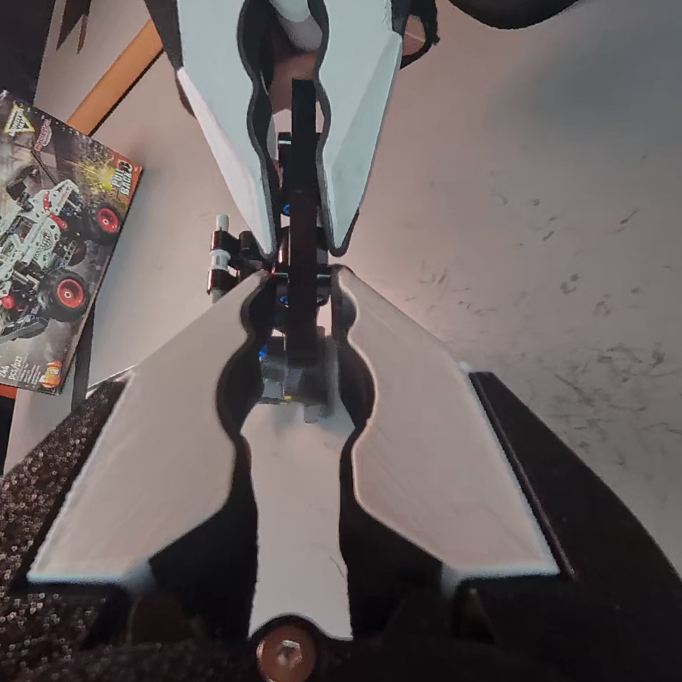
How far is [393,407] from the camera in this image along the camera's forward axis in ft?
0.30

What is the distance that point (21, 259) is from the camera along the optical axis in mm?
468

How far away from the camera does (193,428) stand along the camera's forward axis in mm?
83

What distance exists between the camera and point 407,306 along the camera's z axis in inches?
10.91

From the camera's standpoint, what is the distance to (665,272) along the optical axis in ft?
0.67

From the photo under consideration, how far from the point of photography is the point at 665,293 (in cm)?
20.3

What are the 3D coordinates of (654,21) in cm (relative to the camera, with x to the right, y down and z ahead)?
(14.1, -14.5, 23.6)

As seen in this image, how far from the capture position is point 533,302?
0.769 feet

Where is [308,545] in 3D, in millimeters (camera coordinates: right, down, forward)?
(-19, 110, 273)

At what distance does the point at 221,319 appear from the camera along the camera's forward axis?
0.11 metres

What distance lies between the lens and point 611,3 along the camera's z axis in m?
0.25

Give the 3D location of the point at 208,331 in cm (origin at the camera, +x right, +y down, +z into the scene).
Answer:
(-2.9, -0.2, 10.6)
